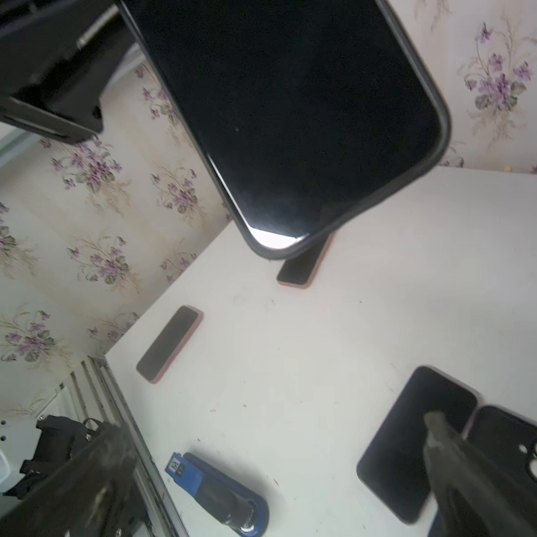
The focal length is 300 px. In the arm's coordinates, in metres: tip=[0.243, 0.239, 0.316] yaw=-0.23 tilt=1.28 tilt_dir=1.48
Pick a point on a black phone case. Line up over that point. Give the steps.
Black phone case: pixel (498, 435)
Spot straight below the gripper: below the picture
Offset right in the picture ≈ 0.112 m
Offset up in the picture ≈ 0.071 m
Picture right, in the arm's axes = (cos(yaw), sin(yaw)) = (cos(-0.23), sin(-0.23)) = (0.974, -0.228)
Picture up, in the arm's axes = (-sin(yaw), cos(yaw)) = (0.228, 0.974)
Move = offset right · picture right + offset up · picture up = 0.112 · (0.974, -0.228) + 0.071 · (0.228, 0.974) = (0.125, 0.044) m
New position = tip + move = (0.243, 0.239) + (0.125, 0.044) = (0.368, 0.283) m
Length of the move = √(0.125² + 0.044²) = 0.133 m
Lined up before the move (within 0.02 m)? 0.133 ≥ 0.02, so no
